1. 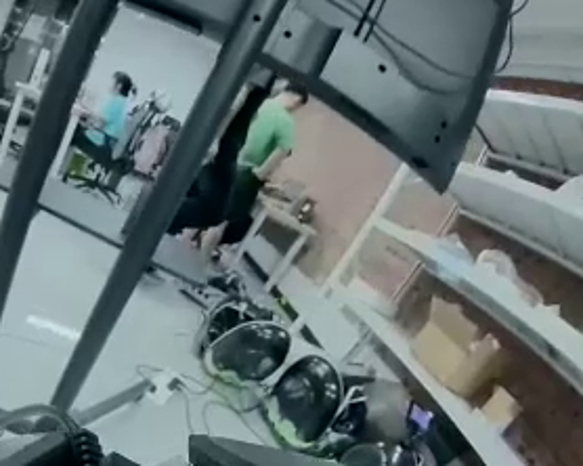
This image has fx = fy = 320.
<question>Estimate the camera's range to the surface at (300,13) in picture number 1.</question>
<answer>Along the camera's viewing axis, the surface at (300,13) in picture number 1 is 0.52 meters out.</answer>
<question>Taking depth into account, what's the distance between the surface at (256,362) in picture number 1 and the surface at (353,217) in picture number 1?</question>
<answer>The estimated distance from the surface at (353,217) in picture number 1 to the surface at (256,362) in picture number 1 is 2.01 meters.</answer>
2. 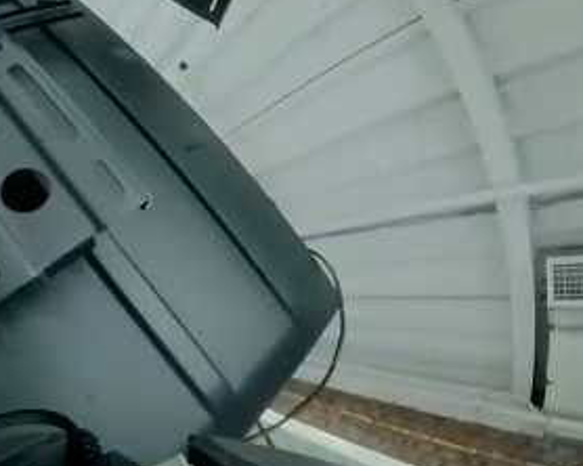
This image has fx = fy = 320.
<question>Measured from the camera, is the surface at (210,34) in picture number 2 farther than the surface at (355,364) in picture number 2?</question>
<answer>no</answer>
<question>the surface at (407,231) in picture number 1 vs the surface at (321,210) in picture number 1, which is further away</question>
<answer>Of the two, the surface at (407,231) in picture number 1 and the surface at (321,210) in picture number 1, the farther is the surface at (321,210) in picture number 1.</answer>
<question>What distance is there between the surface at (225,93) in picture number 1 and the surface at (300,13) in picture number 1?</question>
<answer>The straight-line distance between the surface at (225,93) in picture number 1 and the surface at (300,13) in picture number 1 is 0.23 meters.</answer>
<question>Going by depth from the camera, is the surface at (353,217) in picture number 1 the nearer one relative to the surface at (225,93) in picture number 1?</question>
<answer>no</answer>
